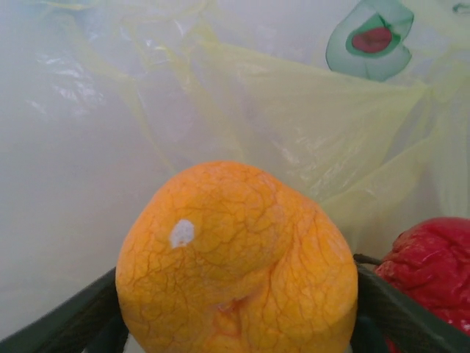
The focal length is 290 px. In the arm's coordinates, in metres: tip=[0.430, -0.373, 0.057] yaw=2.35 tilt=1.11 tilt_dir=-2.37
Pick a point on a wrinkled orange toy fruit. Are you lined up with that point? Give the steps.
Wrinkled orange toy fruit: pixel (239, 257)
Spot straight below the gripper: (238, 277)
Error right in the picture ≈ 0.000 m
Error up in the picture ≈ -0.003 m
Picture right, in the arm's axes = (cos(yaw), sin(yaw)) = (cos(2.35), sin(2.35)) = (-0.703, 0.711)
Picture up, in the arm's axes = (-sin(yaw), cos(yaw)) = (-0.711, -0.703)
Move = error right · picture right + error up · picture up = 0.000 · (-0.703, 0.711) + (-0.003) · (-0.711, -0.703) = (0.002, 0.002) m
Target = tip + move = (0.430, -0.373) + (0.002, 0.002) = (0.432, -0.371) m
Length of the move = √(0.002² + 0.002²) = 0.003 m
Lined up (within 0.02 m)? 0.003 < 0.02, so yes
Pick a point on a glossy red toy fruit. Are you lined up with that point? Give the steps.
Glossy red toy fruit: pixel (433, 268)
Spot straight below the gripper: (238, 277)
Error right in the picture ≈ 0.069 m
Error up in the picture ≈ 0.003 m
Picture right, in the arm's axes = (cos(yaw), sin(yaw)) = (cos(2.35), sin(2.35)) = (-0.703, 0.711)
Picture up, in the arm's axes = (-sin(yaw), cos(yaw)) = (-0.711, -0.703)
Move = error right · picture right + error up · picture up = 0.069 · (-0.703, 0.711) + 0.003 · (-0.711, -0.703) = (-0.051, 0.047) m
Target = tip + move = (0.430, -0.373) + (-0.051, 0.047) = (0.379, -0.326) m
Length of the move = √((-0.051)² + 0.047²) = 0.069 m
Lined up (within 0.02 m)? 0.069 ≥ 0.02, so no
